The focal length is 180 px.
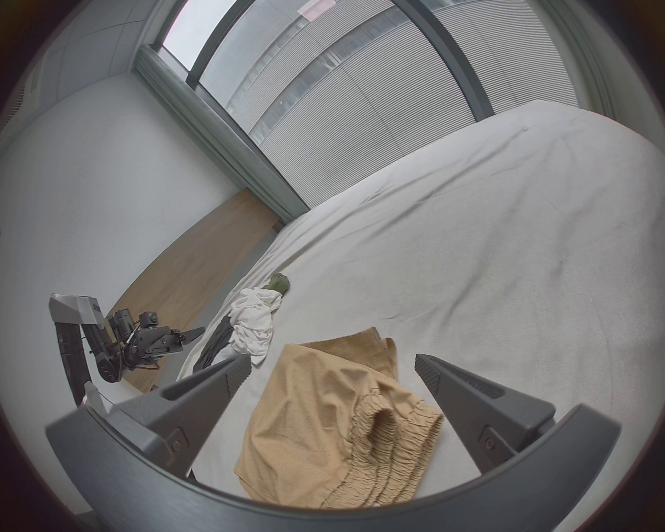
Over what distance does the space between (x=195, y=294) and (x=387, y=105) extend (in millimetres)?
1544

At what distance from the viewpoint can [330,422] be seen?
0.544ft

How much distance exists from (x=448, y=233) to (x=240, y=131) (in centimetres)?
157.7

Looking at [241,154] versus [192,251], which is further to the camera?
[241,154]

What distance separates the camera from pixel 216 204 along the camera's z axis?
1.163m

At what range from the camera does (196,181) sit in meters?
1.063

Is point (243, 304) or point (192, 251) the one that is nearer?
point (243, 304)

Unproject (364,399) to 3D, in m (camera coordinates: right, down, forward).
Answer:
(0.030, 0.121, 0.140)

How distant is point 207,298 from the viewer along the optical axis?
35.28 inches

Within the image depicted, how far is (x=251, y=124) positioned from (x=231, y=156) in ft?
0.948

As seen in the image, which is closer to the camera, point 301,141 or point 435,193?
point 435,193

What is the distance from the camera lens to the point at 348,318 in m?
0.298

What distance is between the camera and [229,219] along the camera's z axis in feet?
3.751

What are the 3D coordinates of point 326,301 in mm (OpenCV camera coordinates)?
(-12, 72, 378)

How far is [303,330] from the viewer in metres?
0.357

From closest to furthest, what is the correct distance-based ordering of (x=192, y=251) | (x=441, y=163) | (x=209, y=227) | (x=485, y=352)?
1. (x=485, y=352)
2. (x=441, y=163)
3. (x=192, y=251)
4. (x=209, y=227)

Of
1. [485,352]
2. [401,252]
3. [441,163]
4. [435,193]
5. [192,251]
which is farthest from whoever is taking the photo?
[192,251]

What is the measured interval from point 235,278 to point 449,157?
1.265 meters

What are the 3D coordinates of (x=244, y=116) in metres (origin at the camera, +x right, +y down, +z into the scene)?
(-0.670, -1.146, 1.030)

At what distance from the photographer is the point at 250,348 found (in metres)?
0.394

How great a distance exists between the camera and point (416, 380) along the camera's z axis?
16.2 cm

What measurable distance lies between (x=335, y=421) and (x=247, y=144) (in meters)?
1.605

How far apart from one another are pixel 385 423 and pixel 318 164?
1360mm
